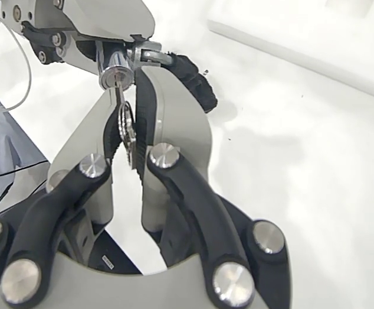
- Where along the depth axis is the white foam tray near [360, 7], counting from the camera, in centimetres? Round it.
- 36 centimetres.
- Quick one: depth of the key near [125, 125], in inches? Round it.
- 4 inches.
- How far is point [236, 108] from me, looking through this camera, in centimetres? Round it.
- 42 centimetres.
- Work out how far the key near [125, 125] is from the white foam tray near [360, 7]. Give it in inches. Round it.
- 15 inches.
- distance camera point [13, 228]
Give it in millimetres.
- 72 millimetres.
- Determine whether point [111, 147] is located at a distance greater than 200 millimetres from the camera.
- No.
